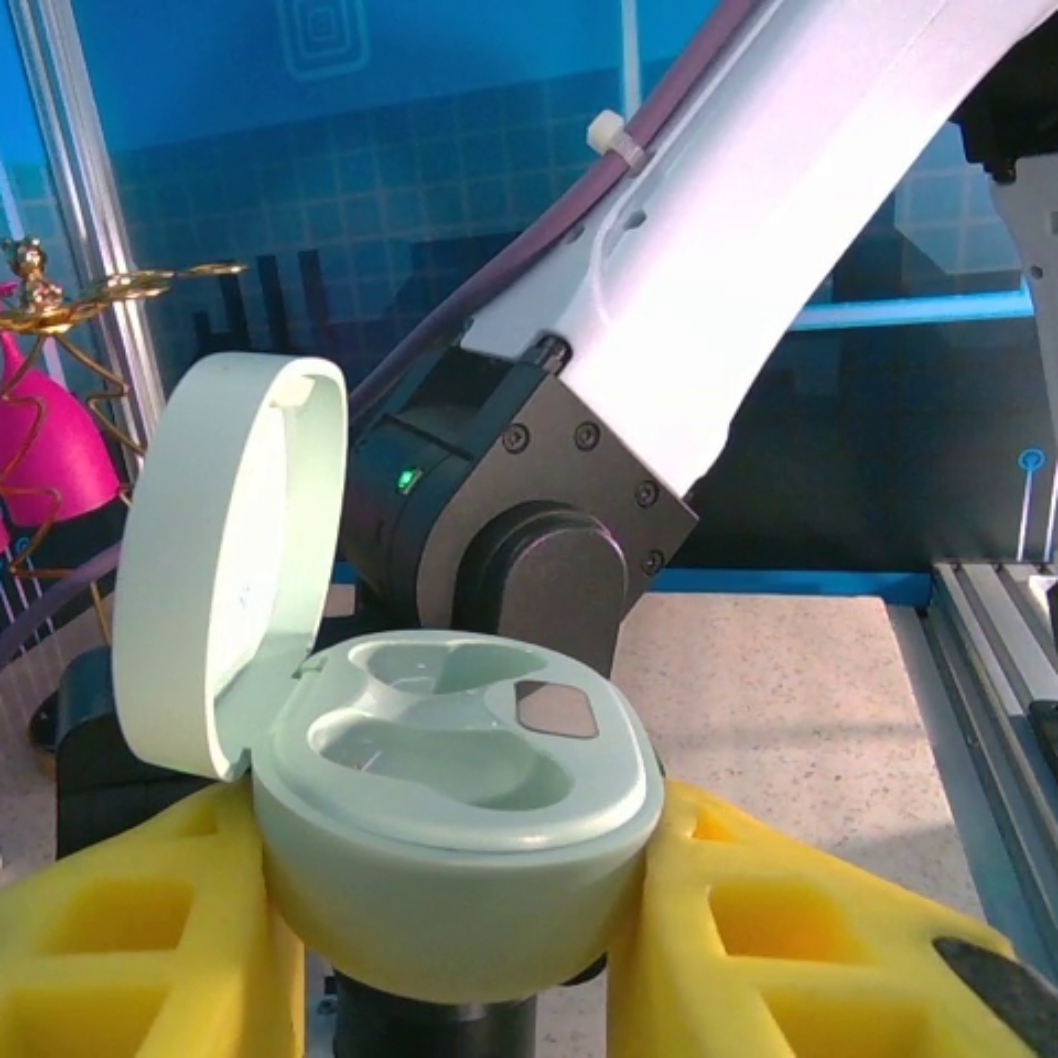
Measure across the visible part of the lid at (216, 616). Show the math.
Real size ~ 3.9 cm
Edges: (191, 771), (260, 356)
Size in the image = sqrt((260 - 191)**2 + (771 - 356)**2) = 421 px
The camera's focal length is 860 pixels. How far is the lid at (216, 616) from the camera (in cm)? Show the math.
Distance from the camera = focal length * real size / size in the image = 860 * 3.9 / 421 = 8.0 cm
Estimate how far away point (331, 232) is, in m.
0.756
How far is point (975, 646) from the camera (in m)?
0.577
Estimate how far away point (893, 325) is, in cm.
64.3
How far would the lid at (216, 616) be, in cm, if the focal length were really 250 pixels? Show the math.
Distance from the camera = focal length * real size / size in the image = 250 * 3.9 / 421 = 2.3 cm
